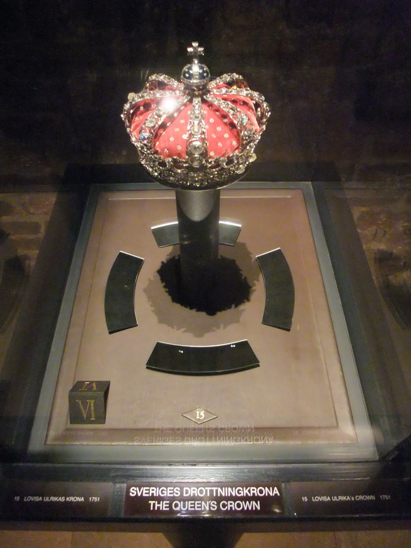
(1) Which is of larger size, the museum label plaque located at 203,500 or the curved black metal plate located at 202,359?
Solution: museum label plaque
(2) For my lab report, what is the width of the crown located at 196,127 in centimeters? Leave out the unit.
Solution: 19.3
(3) What's the real length of the red velvet cap of crown located at 179,124, longest dimension in centimeters? Leave out the unit.
Solution: 16.7
(4) What would you say the width of the crown support post located at 198,241 is in centimeters? Leave out the unit.
Solution: 6.1
(5) Quick one: is the black cube with roman numeral located at 88,402 under 3 centimeters wide? Answer yes or no.
Solution: No.
(6) Tell me which of the museum label plaque located at 203,500 and the curved black metal plate located at 202,359 is more distant from the lens.
Solution: curved black metal plate
